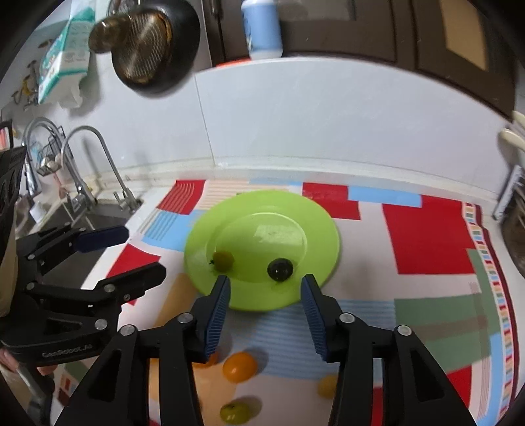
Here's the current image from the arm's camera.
If only a small patch of counter is free, is the black fruit at (280, 269) the better one to put there rather than the lime-green plate at (262, 223)? Yes.
After spinning the image half a turn, is the curved tap on the left-hand side? No.
To swap the places of the olive-yellow fruit at (223, 261) and the curved tap, which way in the image must the curved tap move, right or left? Right.
Imagine walking toward the camera from a point far beyond both objects along its line of sight. Which would you reach second, the black fruit at (280, 269) or the curved tap? The black fruit.
If a printer prints this photo starting from its bottom edge, which of the curved tap or the olive-yellow fruit at (223, 261) gets printed first? The olive-yellow fruit.
At a constant speed, which of the curved tap or the black fruit at (280, 269) would the camera reach later if heading straight for it? The curved tap.
